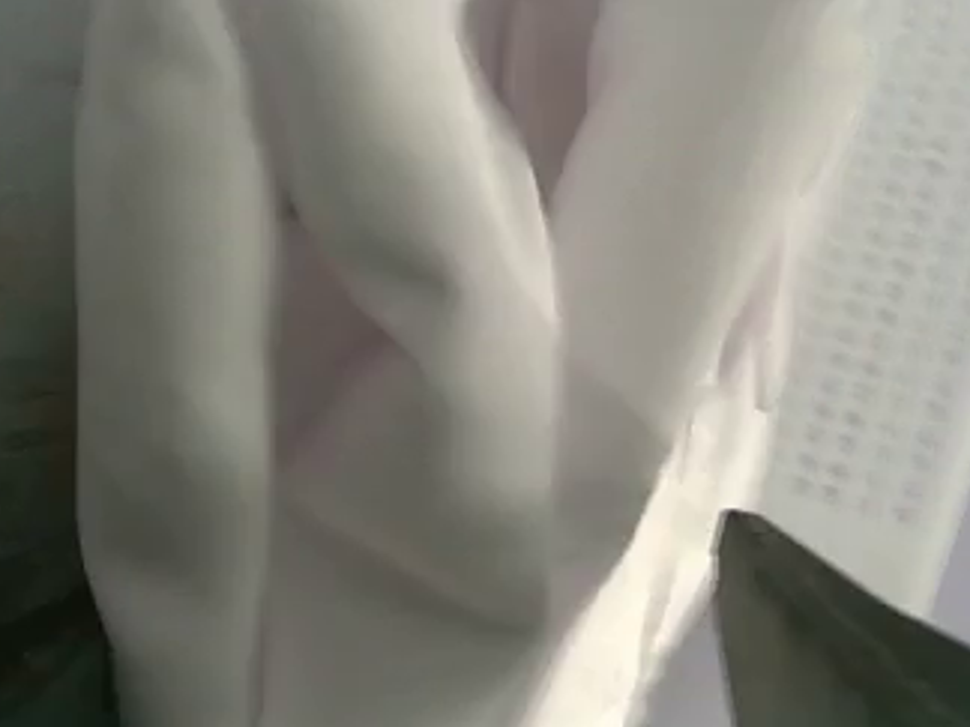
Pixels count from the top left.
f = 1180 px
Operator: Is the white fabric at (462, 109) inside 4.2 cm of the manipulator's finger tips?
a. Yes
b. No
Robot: b
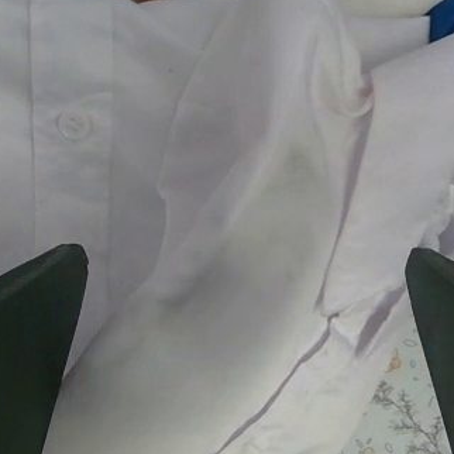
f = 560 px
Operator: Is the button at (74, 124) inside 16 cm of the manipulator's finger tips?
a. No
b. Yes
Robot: b
